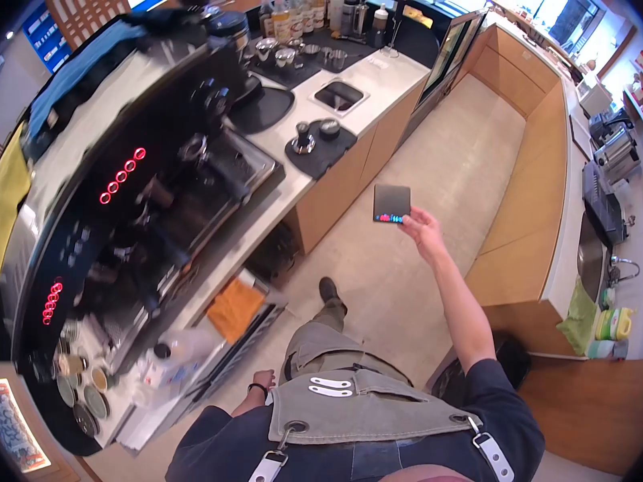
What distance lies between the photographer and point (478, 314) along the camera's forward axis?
415 millimetres

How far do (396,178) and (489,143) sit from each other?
49.61 inches

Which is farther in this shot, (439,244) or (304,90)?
(304,90)

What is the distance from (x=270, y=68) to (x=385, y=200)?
27.53 inches

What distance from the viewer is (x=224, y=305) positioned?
2.087 ft

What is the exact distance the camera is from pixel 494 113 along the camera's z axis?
1.98m

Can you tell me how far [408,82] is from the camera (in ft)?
2.60

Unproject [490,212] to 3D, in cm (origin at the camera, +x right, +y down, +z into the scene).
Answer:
(135.1, -23.4, 164.0)

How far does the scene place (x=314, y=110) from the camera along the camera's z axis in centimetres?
73.6

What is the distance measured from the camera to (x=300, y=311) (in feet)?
4.50

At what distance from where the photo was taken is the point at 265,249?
3.670 ft

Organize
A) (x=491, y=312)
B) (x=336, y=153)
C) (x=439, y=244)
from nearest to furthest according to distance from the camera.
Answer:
(x=439, y=244), (x=336, y=153), (x=491, y=312)

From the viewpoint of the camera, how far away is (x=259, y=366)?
117.3 centimetres

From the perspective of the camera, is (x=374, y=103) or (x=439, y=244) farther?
(x=374, y=103)

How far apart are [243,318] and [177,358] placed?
220mm

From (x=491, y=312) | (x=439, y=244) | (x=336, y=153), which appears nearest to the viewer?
(x=439, y=244)

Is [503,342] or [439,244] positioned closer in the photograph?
[439,244]

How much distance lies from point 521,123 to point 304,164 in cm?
289.0

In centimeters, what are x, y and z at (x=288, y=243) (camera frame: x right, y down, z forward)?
(-15.8, 1.0, 119.0)

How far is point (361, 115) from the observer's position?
2.386 feet

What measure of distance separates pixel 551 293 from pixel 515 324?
0.789ft

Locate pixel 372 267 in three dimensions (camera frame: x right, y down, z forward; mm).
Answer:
(312, 163, 1478)

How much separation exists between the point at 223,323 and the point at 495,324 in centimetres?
105.1
